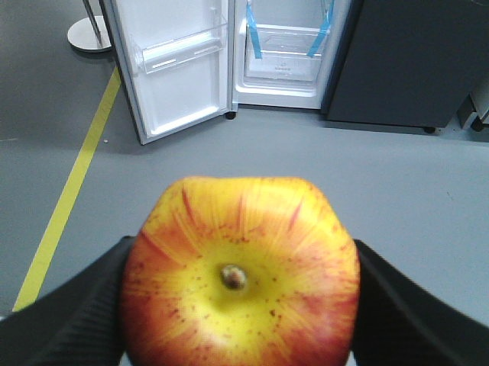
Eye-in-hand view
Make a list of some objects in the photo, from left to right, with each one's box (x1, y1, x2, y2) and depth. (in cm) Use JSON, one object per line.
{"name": "round white metal base", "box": [67, 16, 112, 53], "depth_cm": 177.8}
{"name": "small open refrigerator", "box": [101, 0, 353, 144], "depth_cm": 119.7}
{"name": "dark gray cabinet", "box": [322, 0, 489, 127], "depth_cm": 125.9}

